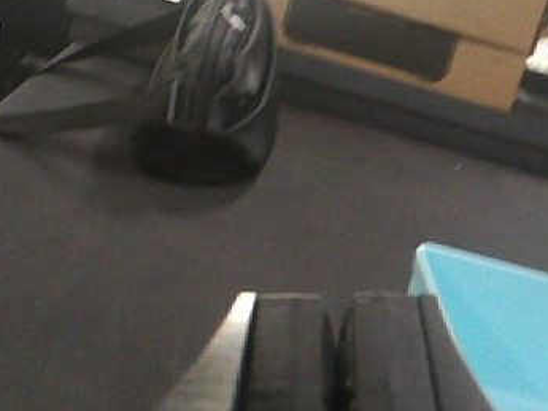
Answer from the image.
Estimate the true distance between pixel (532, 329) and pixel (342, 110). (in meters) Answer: About 0.559 m apart.
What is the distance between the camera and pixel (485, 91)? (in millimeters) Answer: Approximately 1078 mm.
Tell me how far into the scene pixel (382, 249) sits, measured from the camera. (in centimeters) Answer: Looks like 74.6 cm.
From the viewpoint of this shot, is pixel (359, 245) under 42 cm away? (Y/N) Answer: N.
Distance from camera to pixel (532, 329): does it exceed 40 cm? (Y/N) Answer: Y.
